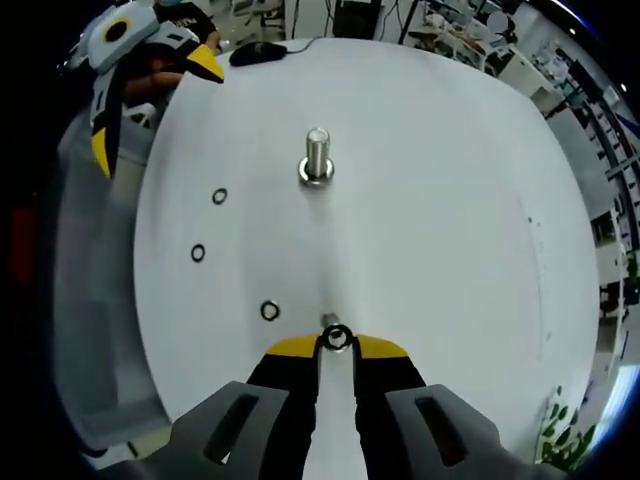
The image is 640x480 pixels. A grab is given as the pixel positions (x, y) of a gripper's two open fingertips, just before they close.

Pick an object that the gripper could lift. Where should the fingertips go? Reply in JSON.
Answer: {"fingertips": [[298, 152], [338, 162]]}

